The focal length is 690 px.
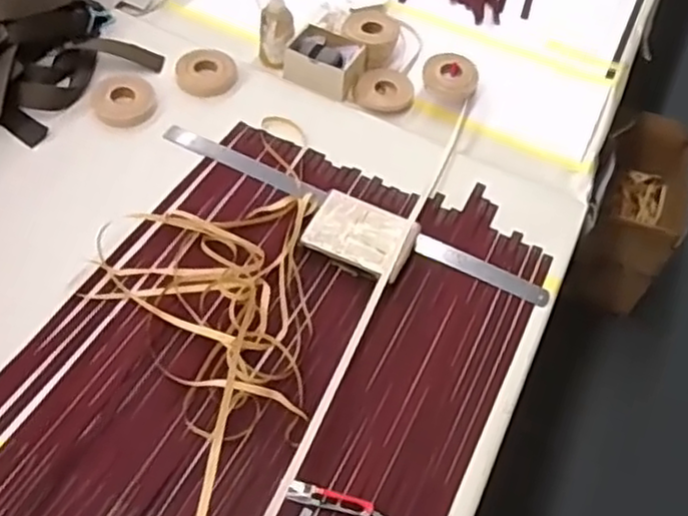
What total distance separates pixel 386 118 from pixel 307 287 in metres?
0.40

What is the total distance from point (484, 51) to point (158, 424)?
92.3cm

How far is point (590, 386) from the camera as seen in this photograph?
1713mm

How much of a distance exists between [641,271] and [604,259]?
9.9cm

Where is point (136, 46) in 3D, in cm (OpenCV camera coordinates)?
(-35.6, -36.7, 120.4)

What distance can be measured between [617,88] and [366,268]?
2.183 feet

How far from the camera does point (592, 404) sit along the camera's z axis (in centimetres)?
168.7

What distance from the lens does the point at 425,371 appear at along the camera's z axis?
35.01 inches

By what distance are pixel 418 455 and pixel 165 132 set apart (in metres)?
0.64

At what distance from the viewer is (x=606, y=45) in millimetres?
1381

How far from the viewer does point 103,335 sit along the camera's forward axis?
35.22 inches

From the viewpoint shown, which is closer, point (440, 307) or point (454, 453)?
point (454, 453)

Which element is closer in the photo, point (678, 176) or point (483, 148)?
point (483, 148)

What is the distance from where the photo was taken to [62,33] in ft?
3.83

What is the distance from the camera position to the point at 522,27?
138.8 cm

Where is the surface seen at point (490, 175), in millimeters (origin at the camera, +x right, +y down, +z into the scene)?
(238, -133, 1099)

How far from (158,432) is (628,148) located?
1600 millimetres

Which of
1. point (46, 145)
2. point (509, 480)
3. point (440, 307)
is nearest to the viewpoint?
point (440, 307)

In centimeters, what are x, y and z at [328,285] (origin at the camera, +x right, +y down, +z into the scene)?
(-1.8, 3.7, 96.0)

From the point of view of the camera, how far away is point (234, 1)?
1.34 metres

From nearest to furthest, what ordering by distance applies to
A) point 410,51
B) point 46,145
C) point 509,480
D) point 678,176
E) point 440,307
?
1. point 440,307
2. point 46,145
3. point 410,51
4. point 509,480
5. point 678,176

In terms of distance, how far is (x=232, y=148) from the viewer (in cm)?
110.1

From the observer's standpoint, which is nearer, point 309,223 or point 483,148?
point 309,223
